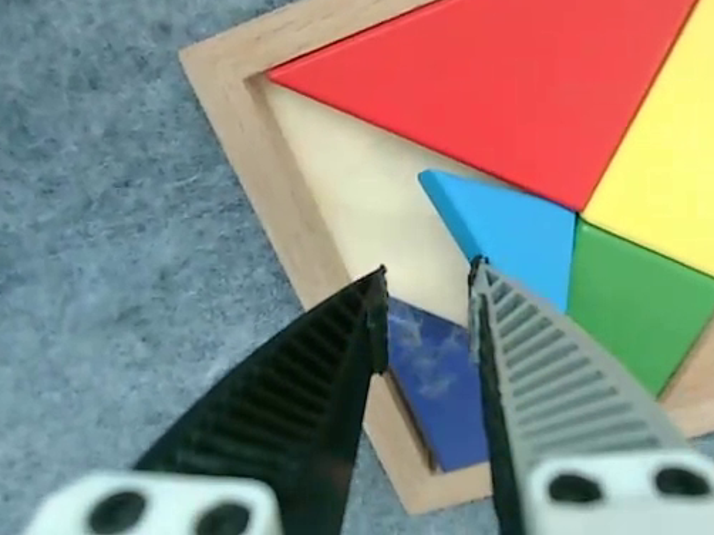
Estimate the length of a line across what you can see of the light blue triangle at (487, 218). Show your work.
Physical size ≈ 3.6 cm
Edges: (420, 182), (571, 264)
Size in the image = √((571 − 420)² + (264 − 182)²) = 172 px
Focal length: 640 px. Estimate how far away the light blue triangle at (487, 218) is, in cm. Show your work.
Depth = focal length × physical size / size in the image = 640 × 3.6 / 172 = 13.4 cm
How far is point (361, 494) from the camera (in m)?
0.17
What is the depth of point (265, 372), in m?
0.10
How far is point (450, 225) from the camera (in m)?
0.14
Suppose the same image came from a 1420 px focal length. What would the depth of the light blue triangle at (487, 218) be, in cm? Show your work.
Depth = focal length × physical size / size in the image = 1420 × 3.6 / 172 = 29.7 cm
